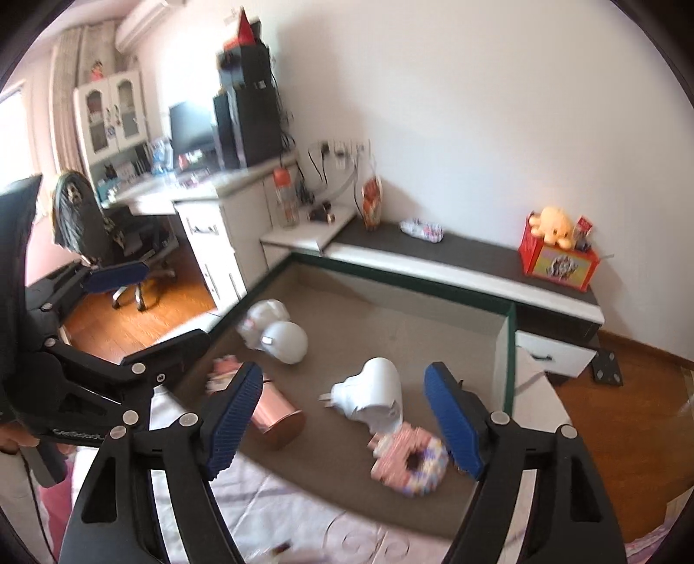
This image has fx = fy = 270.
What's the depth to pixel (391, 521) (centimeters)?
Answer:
14.9
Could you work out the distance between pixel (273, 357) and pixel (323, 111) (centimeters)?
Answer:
116.2
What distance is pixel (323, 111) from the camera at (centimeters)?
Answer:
100.4
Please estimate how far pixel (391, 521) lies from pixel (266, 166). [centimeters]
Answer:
118.3
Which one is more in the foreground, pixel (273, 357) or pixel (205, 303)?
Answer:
pixel (273, 357)
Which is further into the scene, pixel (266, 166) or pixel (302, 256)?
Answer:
pixel (266, 166)
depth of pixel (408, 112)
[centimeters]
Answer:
87.8
